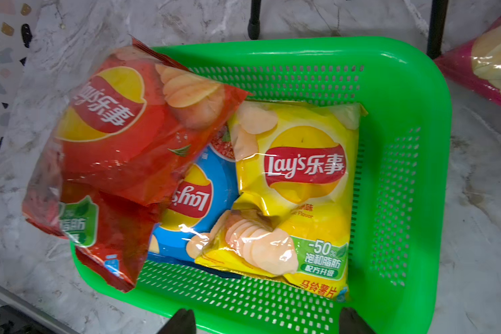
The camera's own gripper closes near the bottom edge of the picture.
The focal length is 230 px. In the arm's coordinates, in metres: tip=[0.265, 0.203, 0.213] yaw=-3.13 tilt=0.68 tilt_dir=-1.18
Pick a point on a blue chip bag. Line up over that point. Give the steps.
Blue chip bag: pixel (205, 196)
Spot straight below the gripper: (305, 271)
Offset right in the picture ≈ -0.110 m
Offset up in the picture ≈ 0.070 m
Picture right, in the arm's axes = (cos(yaw), sin(yaw)) = (cos(-3.13), sin(-3.13)) = (-1.000, -0.012)
Picture up, in the arm's axes = (-sin(yaw), cos(yaw)) = (0.012, -1.000)
Move = offset right · picture right + offset up · picture up = -0.110 · (-1.000, -0.012) + 0.070 · (0.012, -1.000) = (0.111, -0.069) m
New position = tip + move = (0.265, 0.203) + (0.111, -0.069) = (0.376, 0.134) m
Length of the move = √(0.111² + (-0.069)²) = 0.131 m
Lined up already (within 0.02 m)? 0.131 ≥ 0.02, so no
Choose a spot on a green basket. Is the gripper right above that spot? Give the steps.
Green basket: pixel (375, 72)
Spot straight below the gripper: (305, 271)
Offset right in the picture ≈ 0.070 m
Offset up in the picture ≈ 0.172 m
Picture right, in the arm's axes = (cos(yaw), sin(yaw)) = (cos(-3.13), sin(-3.13)) = (-1.000, -0.012)
Picture up, in the arm's axes = (-sin(yaw), cos(yaw)) = (0.012, -1.000)
Move = offset right · picture right + offset up · picture up = 0.070 · (-1.000, -0.012) + 0.172 · (0.012, -1.000) = (-0.068, -0.173) m
New position = tip + move = (0.265, 0.203) + (-0.068, -0.173) = (0.197, 0.030) m
Length of the move = √((-0.068)² + (-0.173)²) = 0.186 m
Lined up (within 0.02 m)? 0.186 ≥ 0.02, so no
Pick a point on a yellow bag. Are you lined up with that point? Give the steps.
Yellow bag: pixel (281, 236)
Spot straight below the gripper: (305, 271)
Offset right in the picture ≈ -0.019 m
Offset up in the picture ≈ 0.030 m
Picture right, in the arm's axes = (cos(yaw), sin(yaw)) = (cos(-3.13), sin(-3.13)) = (-1.000, -0.012)
Picture up, in the arm's axes = (-sin(yaw), cos(yaw)) = (0.012, -1.000)
Move = offset right · picture right + offset up · picture up = -0.019 · (-1.000, -0.012) + 0.030 · (0.012, -1.000) = (0.019, -0.030) m
New position = tip + move = (0.265, 0.203) + (0.019, -0.030) = (0.284, 0.173) m
Length of the move = √(0.019² + (-0.030)²) = 0.036 m
Lined up (within 0.02 m)? 0.036 ≥ 0.02, so no
